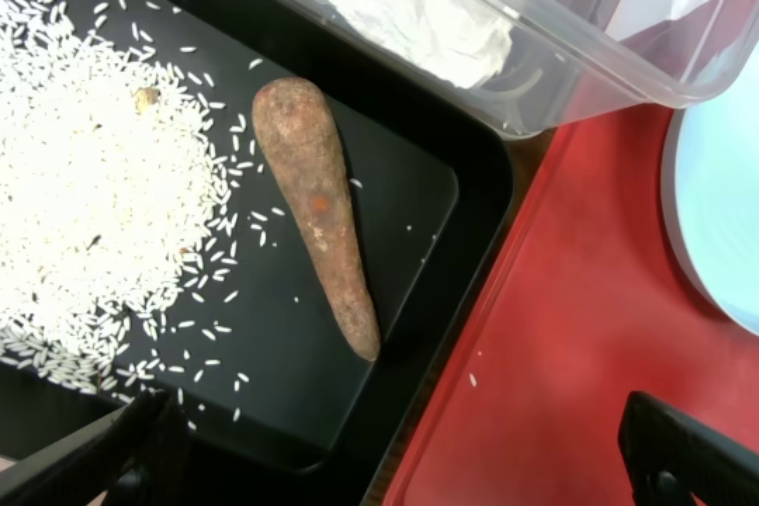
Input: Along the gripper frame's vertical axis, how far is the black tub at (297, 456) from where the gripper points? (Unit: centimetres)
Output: 10.7 down
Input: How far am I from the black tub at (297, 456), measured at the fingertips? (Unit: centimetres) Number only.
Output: 14.2
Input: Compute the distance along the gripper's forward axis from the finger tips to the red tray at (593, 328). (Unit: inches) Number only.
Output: 5.2
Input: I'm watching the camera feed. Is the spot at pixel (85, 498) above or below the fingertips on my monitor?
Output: below
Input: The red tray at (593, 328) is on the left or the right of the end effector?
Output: right
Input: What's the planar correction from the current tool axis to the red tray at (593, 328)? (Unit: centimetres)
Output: 10.4 right; 7.1 down
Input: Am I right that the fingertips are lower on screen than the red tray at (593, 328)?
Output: yes
